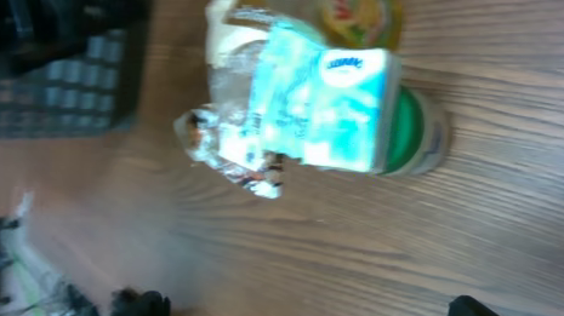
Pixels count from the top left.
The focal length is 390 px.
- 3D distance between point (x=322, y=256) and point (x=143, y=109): 36.0 centimetres
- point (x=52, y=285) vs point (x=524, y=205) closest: point (x=524, y=205)
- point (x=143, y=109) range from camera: 59.4 centimetres
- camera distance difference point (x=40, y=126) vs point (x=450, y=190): 22.4 centimetres
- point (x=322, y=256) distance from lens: 38.0 centimetres
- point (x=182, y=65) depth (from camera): 53.8 centimetres
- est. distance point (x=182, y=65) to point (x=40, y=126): 19.2 centimetres
